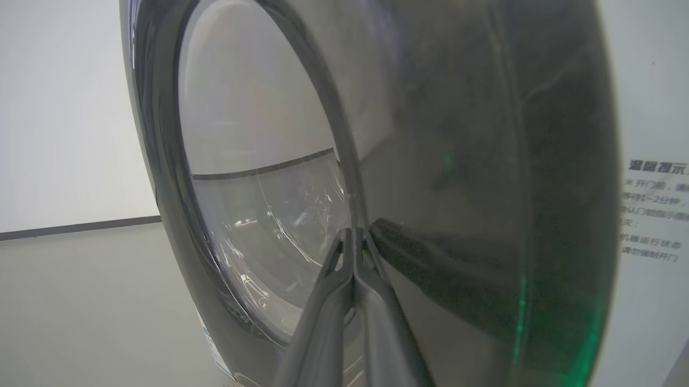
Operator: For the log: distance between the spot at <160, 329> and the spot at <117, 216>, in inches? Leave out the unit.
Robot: 38.4
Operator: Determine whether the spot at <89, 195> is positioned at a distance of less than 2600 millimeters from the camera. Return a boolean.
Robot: True
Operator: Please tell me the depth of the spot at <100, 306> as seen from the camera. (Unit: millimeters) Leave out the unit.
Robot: 754
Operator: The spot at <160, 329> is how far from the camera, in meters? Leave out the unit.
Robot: 0.661
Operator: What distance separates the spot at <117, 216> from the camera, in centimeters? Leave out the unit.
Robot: 130.9
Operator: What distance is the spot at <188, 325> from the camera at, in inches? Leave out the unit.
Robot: 26.3
